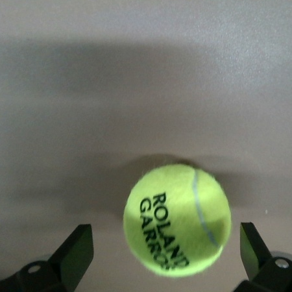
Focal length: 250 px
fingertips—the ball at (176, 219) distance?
Around 1.5 in.
